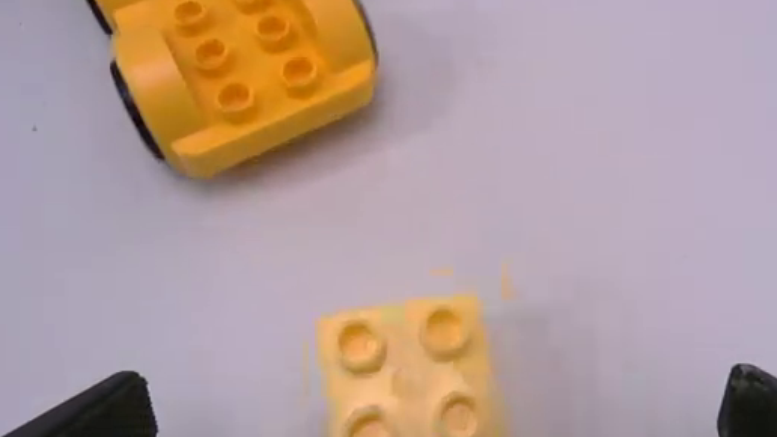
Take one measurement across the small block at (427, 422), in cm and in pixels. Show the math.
Actual span: about 3.0 cm
Opposite edges: (328, 430), (502, 416)
Apparent span = sqrt((502 - 328)^2 + (430 - 416)^2) = 175 px
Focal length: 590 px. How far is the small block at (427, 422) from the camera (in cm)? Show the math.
Distance = focal length * actual span / apparent span = 590 * 3.0 / 175 = 10.1 cm
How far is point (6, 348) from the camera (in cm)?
13.1
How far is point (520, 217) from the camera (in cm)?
15.1
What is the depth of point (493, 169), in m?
0.16
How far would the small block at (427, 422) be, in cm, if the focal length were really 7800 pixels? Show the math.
Distance = focal length * actual span / apparent span = 7800 * 3.0 / 175 = 133.7 cm
